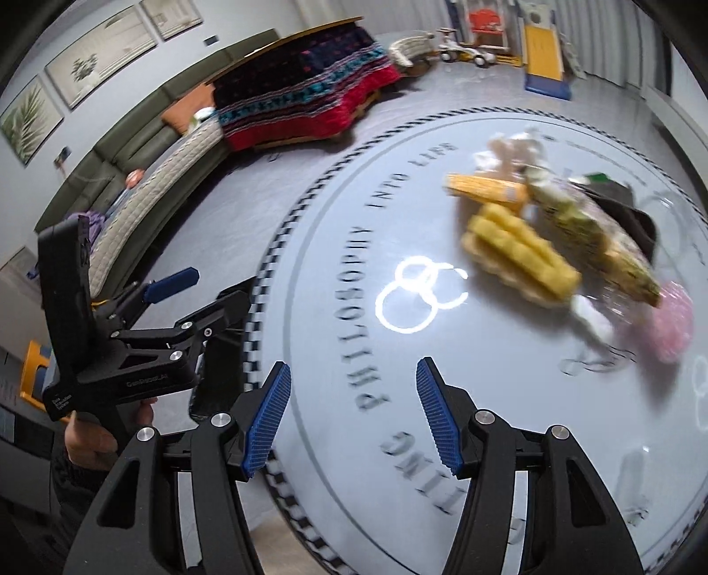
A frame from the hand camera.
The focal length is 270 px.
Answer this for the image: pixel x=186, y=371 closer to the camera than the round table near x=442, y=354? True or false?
True.
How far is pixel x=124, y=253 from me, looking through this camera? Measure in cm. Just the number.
111.9
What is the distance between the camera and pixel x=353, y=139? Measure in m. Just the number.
1.281
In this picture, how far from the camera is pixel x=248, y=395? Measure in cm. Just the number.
8.7
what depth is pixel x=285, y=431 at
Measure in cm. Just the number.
21.9
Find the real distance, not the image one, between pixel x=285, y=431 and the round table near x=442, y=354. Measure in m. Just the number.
0.155
